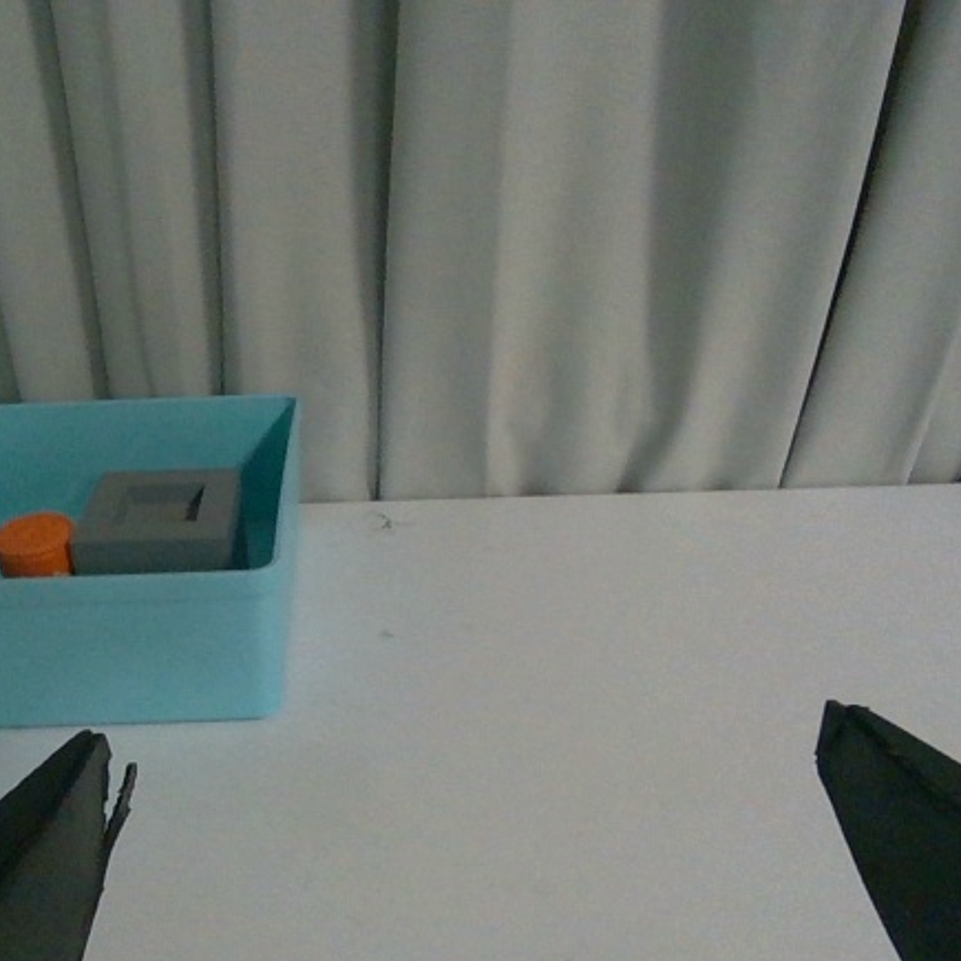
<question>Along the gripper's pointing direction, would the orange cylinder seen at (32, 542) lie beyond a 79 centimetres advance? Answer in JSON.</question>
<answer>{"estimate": false}</answer>
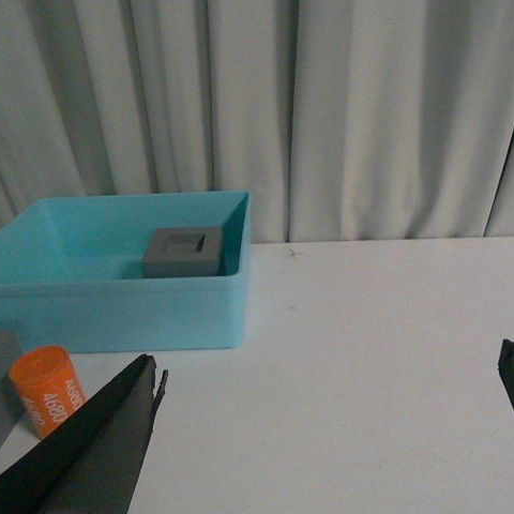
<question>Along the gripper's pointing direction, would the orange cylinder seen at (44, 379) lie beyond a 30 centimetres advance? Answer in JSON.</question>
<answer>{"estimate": false}</answer>
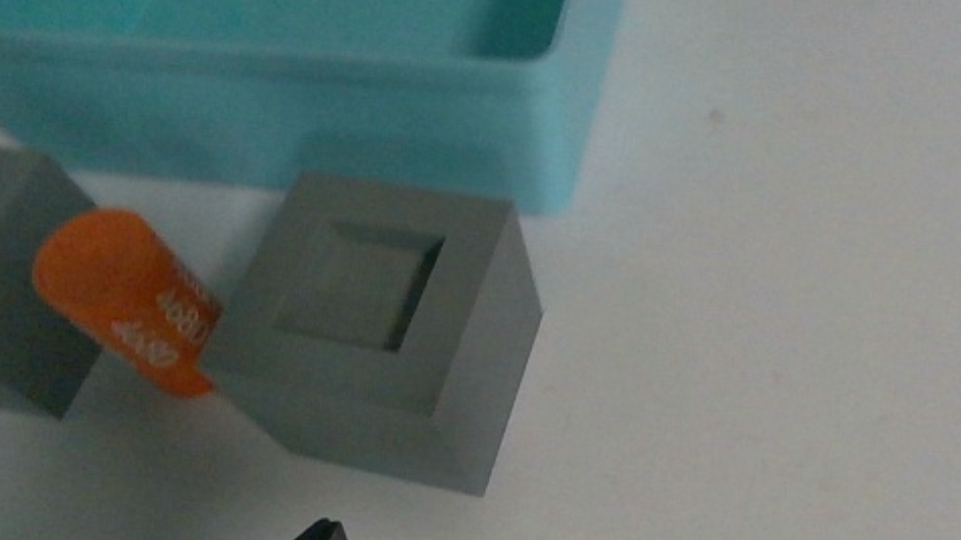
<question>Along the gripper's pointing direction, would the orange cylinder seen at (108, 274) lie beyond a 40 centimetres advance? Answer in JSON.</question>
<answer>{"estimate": false}</answer>
